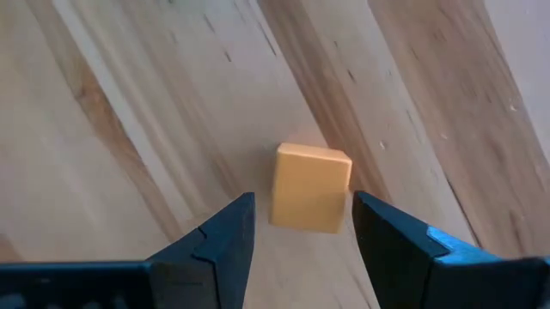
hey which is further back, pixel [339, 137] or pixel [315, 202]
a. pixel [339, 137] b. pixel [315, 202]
a.

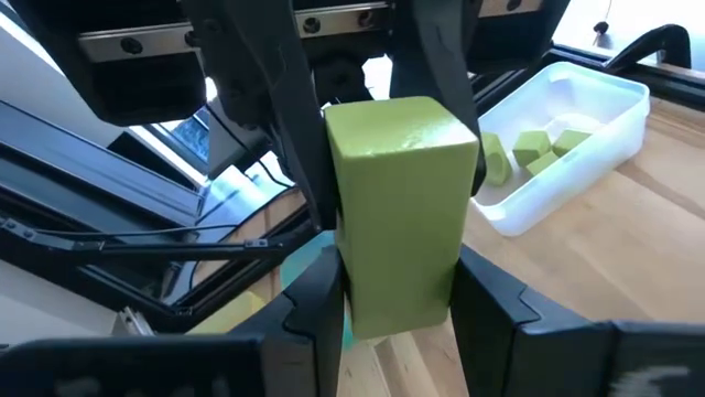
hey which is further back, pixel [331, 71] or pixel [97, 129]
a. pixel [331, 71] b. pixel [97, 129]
b.

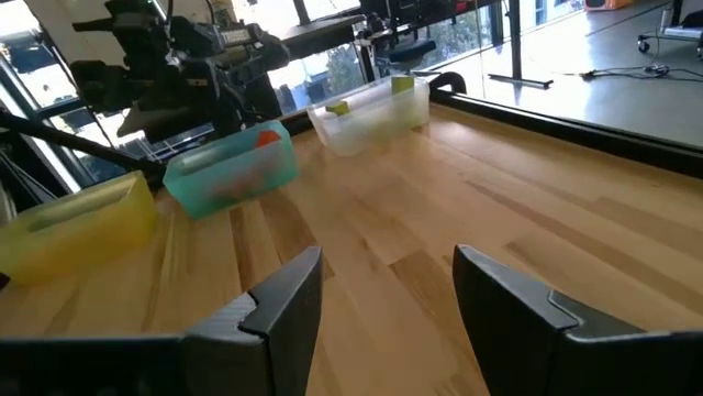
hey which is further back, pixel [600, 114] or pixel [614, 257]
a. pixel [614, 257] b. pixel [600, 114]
b.

